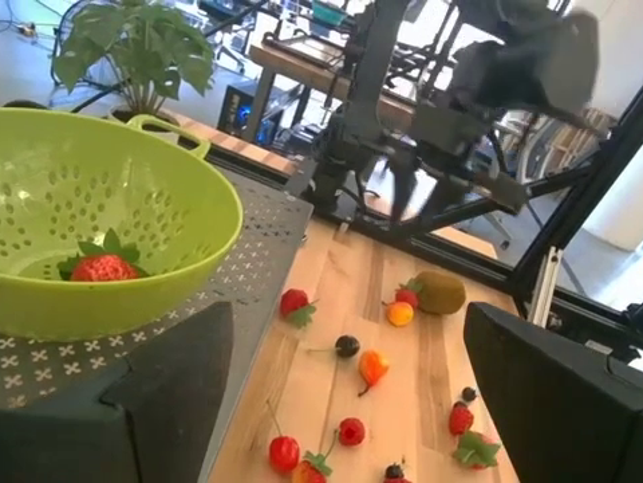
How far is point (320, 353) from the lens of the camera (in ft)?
1.479

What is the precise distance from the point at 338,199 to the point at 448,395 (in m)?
0.358

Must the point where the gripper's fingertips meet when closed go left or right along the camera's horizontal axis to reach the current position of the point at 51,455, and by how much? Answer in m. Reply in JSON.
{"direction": "left", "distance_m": 0.036}

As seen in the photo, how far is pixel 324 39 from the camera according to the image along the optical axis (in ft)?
7.698

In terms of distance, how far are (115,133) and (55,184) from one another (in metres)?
0.045

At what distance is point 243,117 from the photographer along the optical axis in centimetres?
241.4

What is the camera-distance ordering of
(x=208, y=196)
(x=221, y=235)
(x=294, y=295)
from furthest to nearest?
1. (x=294, y=295)
2. (x=208, y=196)
3. (x=221, y=235)

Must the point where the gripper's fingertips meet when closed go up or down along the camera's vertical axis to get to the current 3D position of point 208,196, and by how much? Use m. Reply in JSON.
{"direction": "up", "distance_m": 0.046}

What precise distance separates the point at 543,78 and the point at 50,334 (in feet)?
1.222

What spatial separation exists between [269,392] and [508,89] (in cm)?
34.4

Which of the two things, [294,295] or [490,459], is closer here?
[490,459]

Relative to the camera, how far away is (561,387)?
0.237ft

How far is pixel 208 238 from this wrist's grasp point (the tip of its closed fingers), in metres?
0.148

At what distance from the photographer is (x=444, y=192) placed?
1.427ft

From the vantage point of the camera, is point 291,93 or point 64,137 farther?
point 291,93

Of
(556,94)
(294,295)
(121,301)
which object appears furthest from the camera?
(294,295)

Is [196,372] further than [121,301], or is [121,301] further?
[121,301]

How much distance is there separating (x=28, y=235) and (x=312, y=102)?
284.4cm

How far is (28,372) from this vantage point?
170mm

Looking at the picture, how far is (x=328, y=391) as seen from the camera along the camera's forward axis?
0.412 m

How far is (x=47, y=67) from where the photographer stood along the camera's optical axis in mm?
2981

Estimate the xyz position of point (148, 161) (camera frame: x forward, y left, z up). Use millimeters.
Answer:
(263, 106, 48)

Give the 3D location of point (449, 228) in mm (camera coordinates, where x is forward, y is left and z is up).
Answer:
(823, -241, 24)

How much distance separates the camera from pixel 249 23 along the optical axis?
3335mm

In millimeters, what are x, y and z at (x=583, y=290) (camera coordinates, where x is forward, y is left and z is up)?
(2839, -1716, -321)

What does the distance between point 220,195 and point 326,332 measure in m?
0.278

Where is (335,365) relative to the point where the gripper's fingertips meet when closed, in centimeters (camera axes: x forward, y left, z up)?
(33.5, -0.5, -10.7)
